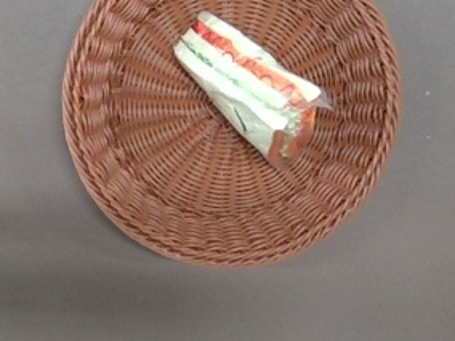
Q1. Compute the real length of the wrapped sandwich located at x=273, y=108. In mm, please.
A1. Approximately 139 millimetres

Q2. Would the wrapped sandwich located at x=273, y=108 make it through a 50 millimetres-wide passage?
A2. No

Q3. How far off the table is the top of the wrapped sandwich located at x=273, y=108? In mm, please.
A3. Approximately 120 millimetres

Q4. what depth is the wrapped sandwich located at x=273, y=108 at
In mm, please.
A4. Approximately 486 millimetres

